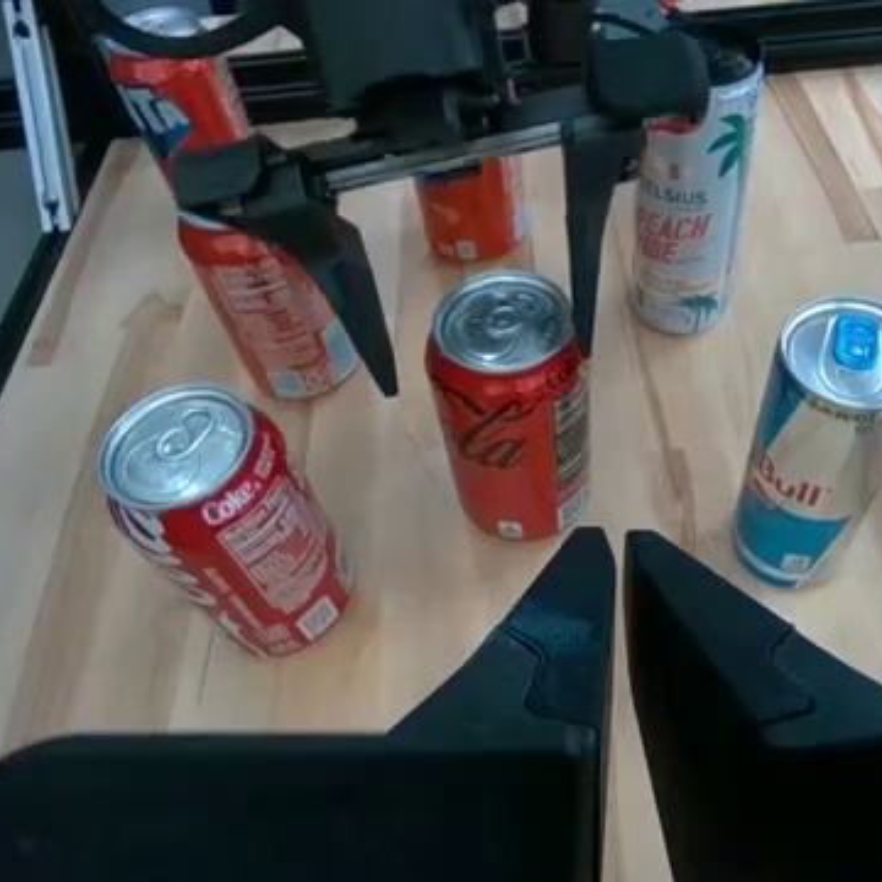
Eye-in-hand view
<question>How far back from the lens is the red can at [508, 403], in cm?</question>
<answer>about 29.7 centimeters</answer>
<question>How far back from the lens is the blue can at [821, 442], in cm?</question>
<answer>about 27.4 centimeters</answer>
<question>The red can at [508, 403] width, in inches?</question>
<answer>about 2.3 inches</answer>
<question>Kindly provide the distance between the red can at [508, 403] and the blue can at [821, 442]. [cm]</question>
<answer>about 11.3 centimeters</answer>
